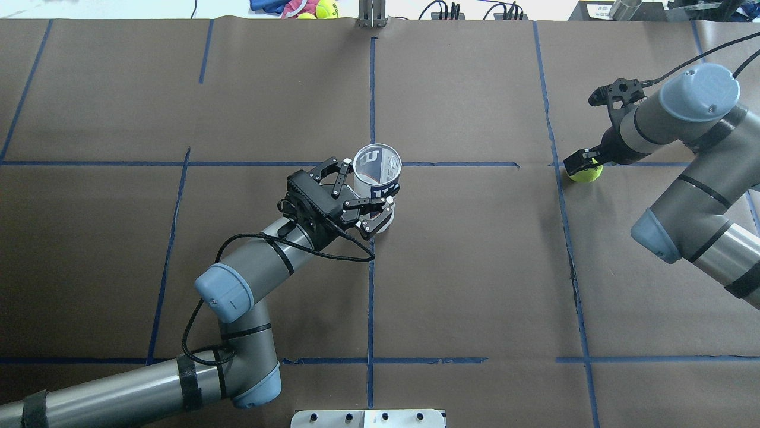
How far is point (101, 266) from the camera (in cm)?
81.4
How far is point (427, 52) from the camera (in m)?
1.00
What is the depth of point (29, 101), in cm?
93.6
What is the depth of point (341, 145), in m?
0.91
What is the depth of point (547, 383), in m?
0.74
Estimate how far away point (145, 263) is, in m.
0.82
